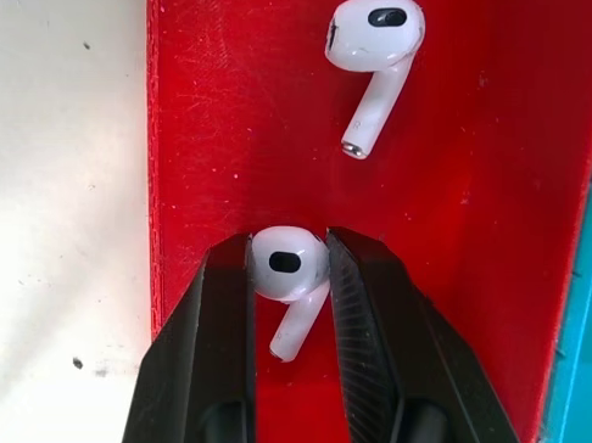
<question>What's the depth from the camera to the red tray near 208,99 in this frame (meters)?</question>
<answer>roughly 0.101 m</answer>
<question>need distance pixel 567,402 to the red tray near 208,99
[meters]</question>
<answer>roughly 0.094 m</answer>
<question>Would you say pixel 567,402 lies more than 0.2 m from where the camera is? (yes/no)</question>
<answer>no</answer>
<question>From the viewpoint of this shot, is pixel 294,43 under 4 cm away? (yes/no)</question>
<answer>no</answer>
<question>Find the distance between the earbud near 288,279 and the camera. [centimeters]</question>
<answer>roughly 9.6 cm</answer>
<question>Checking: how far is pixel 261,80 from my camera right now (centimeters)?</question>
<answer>roughly 10.2 cm</answer>
